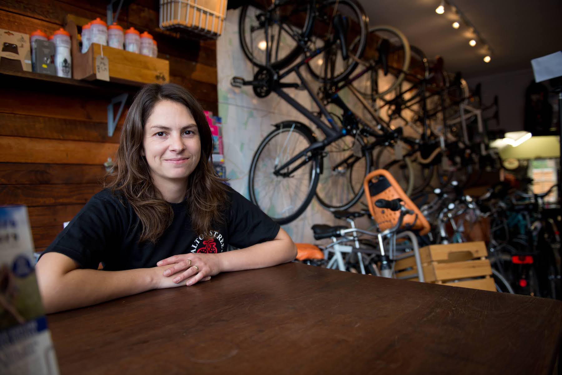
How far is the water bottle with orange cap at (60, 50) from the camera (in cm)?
171.8
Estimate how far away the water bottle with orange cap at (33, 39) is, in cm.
165.9
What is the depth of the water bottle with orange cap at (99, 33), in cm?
176.1
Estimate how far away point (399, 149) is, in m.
3.73
